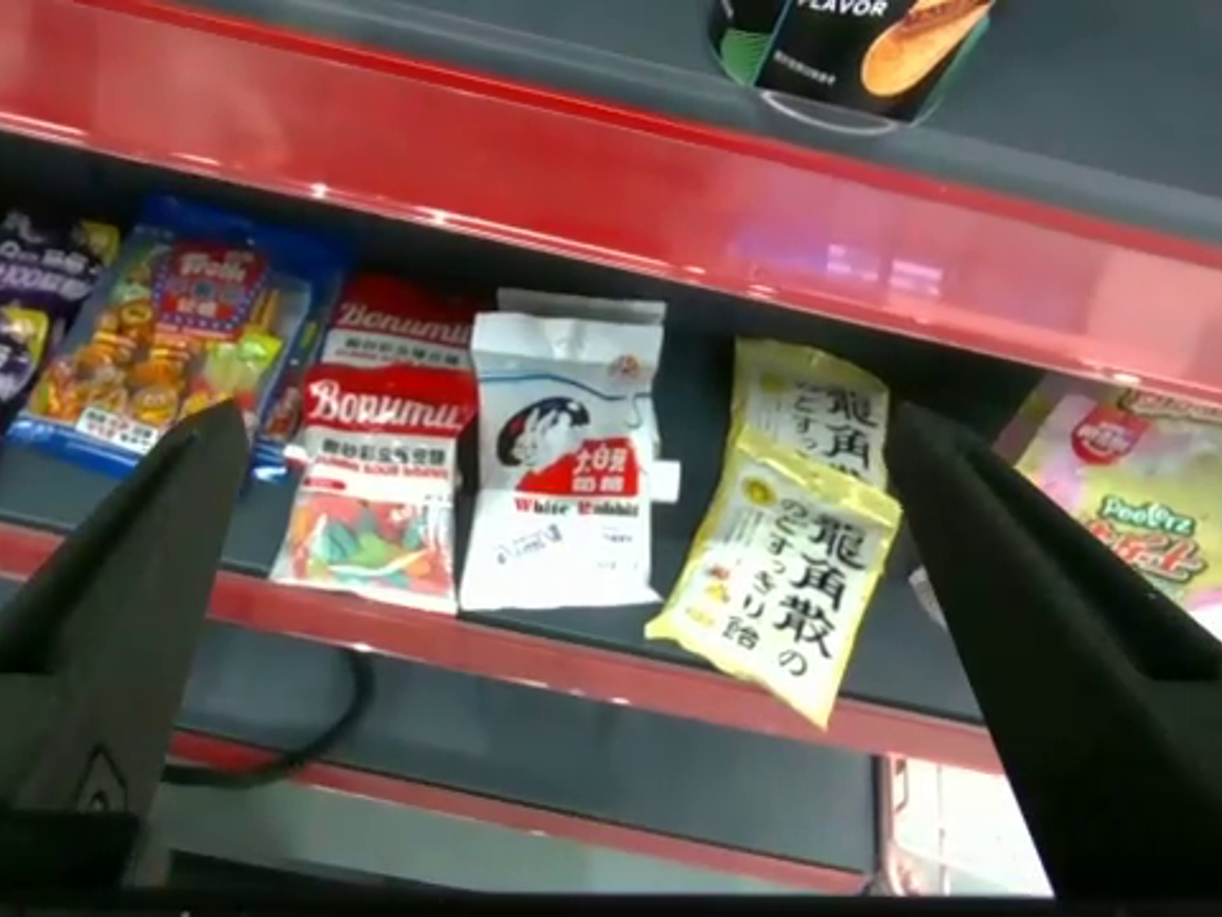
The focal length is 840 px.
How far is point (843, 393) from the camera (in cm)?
69.4
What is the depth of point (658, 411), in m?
0.68
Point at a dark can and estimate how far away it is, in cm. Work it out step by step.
Location: (861, 54)
Endpoints: (721, 61), (958, 61)
Span in the image = 958 - 721 = 237 px
Actual span ~ 5.7 cm
Distance = focal length * actual span / span in the image = 840 * 5.7 / 237 = 20.2 cm
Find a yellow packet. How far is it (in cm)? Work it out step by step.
Location: (765, 610)
Endpoints: (697, 536), (863, 613)
Span in the image = sqrt((863 - 697)**2 + (613 - 536)**2) = 183 px
Actual span ~ 12.9 cm
Distance = focal length * actual span / span in the image = 840 * 12.9 / 183 = 59.2 cm
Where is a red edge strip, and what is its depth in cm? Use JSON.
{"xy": [1, 548], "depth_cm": 57.5}
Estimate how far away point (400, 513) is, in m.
0.58
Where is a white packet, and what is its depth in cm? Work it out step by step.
Location: (561, 538)
Endpoints: (559, 605), (562, 320)
Span in the image = sqrt((562 - 559)**2 + (605 - 320)**2) = 285 px
Actual span ~ 21.4 cm
Distance = focal length * actual span / span in the image = 840 * 21.4 / 285 = 63.1 cm
